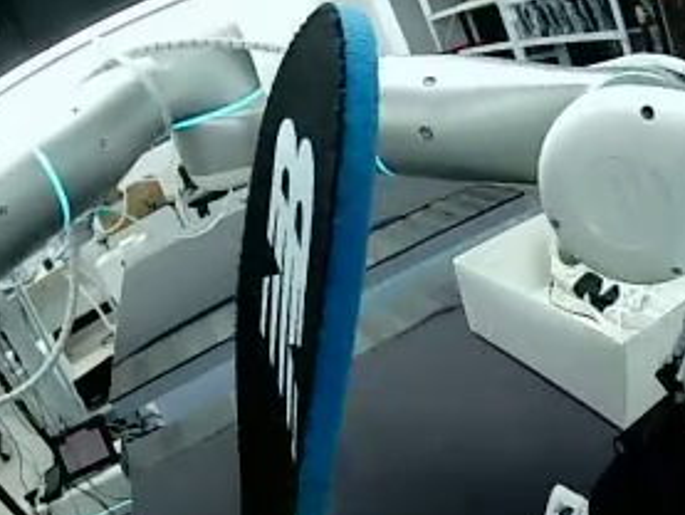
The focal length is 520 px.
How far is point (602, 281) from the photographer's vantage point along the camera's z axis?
30.26 inches

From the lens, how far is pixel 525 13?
3519 mm

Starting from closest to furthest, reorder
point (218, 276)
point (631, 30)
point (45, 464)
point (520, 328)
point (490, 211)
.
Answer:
point (520, 328) → point (490, 211) → point (218, 276) → point (45, 464) → point (631, 30)

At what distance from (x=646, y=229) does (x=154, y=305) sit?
1.729 metres

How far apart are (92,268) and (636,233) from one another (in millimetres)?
4377

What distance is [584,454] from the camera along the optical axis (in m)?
0.567

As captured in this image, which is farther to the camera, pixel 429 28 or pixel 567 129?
pixel 429 28

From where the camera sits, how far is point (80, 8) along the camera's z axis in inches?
150.04

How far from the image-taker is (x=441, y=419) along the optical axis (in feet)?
2.377

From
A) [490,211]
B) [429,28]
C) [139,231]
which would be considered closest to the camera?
[490,211]

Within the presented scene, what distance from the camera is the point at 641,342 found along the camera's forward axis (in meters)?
0.533

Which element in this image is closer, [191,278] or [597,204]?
[597,204]

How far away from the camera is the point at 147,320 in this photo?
63.84 inches

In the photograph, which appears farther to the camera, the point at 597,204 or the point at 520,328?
the point at 520,328

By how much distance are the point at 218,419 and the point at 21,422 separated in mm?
1540

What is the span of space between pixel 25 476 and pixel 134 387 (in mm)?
2064

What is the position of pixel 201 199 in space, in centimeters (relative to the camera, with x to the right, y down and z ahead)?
(-104.6, -46.3, 382.0)

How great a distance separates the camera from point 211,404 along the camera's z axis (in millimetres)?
987

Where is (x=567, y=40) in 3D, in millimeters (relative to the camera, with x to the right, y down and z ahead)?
(1580, -1603, 3235)

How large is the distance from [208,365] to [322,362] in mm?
1210

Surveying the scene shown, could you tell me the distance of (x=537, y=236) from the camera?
2.940 ft

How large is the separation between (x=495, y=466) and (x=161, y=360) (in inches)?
38.13

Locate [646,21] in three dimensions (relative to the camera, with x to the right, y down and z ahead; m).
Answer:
(1.822, -1.533, 2.537)
